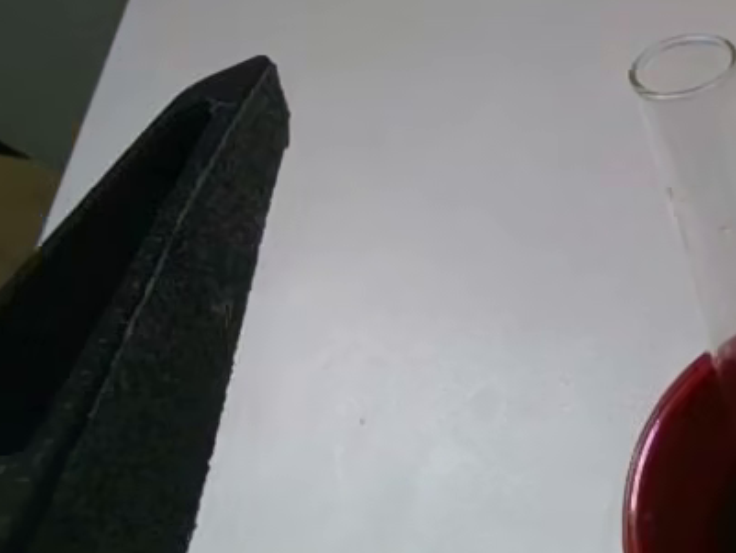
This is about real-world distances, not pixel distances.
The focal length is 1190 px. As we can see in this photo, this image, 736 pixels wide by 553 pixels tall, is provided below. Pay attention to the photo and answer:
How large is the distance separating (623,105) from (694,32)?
0.108ft

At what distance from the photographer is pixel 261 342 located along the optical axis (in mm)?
383

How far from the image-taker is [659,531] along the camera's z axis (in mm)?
243

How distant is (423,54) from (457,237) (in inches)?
2.60

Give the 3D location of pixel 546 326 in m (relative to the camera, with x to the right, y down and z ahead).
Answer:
(0.052, 0.015, 0.350)

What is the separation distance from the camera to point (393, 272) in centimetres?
37.3

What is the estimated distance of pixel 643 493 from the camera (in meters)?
0.236

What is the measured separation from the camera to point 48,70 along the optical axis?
2.652 feet

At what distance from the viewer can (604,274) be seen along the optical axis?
34.7 centimetres

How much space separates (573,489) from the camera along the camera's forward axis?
13.13 inches

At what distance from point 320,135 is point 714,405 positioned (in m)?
0.189

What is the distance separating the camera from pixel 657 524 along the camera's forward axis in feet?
0.799

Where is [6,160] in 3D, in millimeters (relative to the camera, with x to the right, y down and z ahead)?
(-404, -139, 1487)

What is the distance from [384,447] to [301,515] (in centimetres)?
3.0

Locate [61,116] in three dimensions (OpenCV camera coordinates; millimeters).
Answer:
(-215, -118, 919)

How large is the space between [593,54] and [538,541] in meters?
0.149

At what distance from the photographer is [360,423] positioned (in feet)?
1.192
